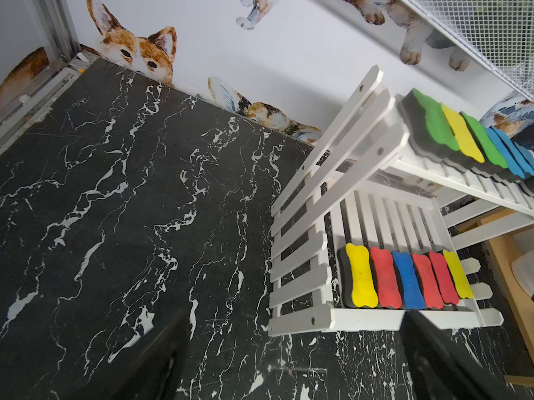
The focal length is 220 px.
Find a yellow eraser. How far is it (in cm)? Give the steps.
Pixel: (465, 139)
Endpoints: (447, 106), (475, 160)
Span in the image = √((475 - 447)² + (160 - 106)²) = 61 px
Real span ≈ 6.1 cm
Depth = focal length · real span / span in the image = 220 · 6.1 / 61 = 22.0 cm
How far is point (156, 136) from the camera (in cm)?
40.8
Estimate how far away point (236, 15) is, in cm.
39.6
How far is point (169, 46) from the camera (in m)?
0.441
